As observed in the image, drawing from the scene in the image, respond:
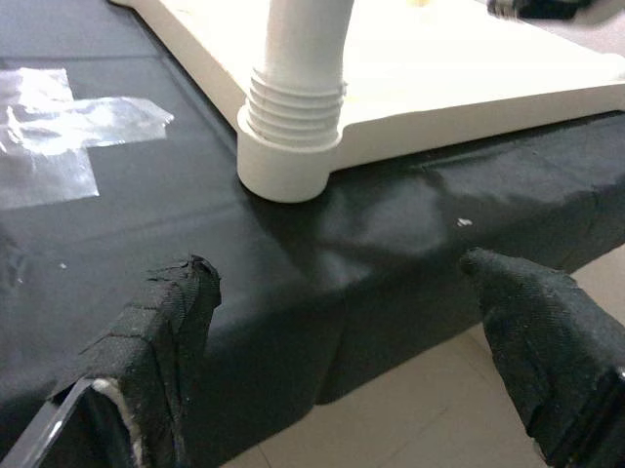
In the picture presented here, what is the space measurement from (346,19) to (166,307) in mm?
142

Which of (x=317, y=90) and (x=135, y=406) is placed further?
(x=317, y=90)

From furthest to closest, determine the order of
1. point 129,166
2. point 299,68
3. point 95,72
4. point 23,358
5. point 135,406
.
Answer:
point 95,72
point 129,166
point 299,68
point 23,358
point 135,406

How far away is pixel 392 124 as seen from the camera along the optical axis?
232 millimetres

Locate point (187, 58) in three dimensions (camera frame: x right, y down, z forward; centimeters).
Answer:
(-9.3, -13.0, 29.2)

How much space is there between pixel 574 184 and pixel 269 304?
0.25m

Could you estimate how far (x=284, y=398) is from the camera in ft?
0.63

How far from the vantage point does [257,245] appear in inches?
7.45

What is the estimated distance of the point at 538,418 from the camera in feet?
0.23

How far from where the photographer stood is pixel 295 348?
17.3cm

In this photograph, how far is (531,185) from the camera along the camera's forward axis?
27.2 cm

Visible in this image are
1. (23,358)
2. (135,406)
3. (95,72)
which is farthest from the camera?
(95,72)

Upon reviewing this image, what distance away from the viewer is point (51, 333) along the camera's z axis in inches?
5.51

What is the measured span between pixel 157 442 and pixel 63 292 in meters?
0.11

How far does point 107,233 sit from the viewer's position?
17.8 cm

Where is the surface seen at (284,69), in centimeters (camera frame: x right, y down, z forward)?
(-1.3, -7.1, 17.1)

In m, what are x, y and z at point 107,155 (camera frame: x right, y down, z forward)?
(-0.113, -0.043, 0.217)

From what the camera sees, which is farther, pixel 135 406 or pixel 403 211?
pixel 403 211

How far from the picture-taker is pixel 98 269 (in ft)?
0.53

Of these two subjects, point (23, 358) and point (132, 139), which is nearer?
point (23, 358)

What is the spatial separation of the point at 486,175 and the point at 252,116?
0.560 feet

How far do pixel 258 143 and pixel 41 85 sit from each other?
0.566 ft

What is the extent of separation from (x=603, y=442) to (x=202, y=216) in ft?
0.57
